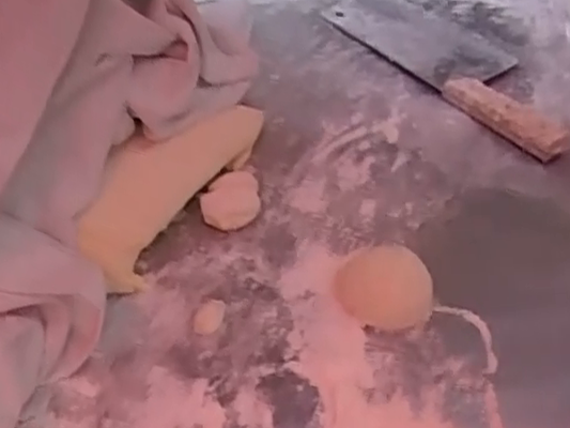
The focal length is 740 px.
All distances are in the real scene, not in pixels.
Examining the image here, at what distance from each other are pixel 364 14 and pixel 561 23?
201mm

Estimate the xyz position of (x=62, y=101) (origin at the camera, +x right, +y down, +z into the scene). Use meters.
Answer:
(-0.150, -0.076, 0.500)

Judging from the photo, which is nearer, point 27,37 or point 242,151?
point 27,37

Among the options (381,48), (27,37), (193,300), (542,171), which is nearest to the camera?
(27,37)

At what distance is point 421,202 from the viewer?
59.9 centimetres

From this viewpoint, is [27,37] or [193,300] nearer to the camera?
[27,37]

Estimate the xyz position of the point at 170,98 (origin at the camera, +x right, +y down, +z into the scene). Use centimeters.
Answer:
(-8.8, -8.9, 57.3)

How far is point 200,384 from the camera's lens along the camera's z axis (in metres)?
0.498

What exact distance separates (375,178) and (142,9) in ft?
0.756

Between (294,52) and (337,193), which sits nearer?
(337,193)

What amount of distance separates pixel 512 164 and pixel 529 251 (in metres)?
0.088

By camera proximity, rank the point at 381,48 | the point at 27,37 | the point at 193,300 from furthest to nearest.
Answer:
the point at 381,48
the point at 193,300
the point at 27,37

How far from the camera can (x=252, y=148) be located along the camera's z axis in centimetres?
64.8

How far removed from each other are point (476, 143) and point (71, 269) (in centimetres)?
35.1

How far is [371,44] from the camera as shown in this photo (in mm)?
740

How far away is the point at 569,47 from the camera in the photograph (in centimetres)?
73.7

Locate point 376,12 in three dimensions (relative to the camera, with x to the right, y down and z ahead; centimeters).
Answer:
(9.6, -21.0, 77.2)

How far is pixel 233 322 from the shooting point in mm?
528

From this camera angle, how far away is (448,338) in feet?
1.666

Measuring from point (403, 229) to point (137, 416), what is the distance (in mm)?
246

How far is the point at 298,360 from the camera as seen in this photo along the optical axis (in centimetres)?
50.7

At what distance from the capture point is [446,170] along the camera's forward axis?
0.613 meters

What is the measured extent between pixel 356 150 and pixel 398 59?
13.7 centimetres
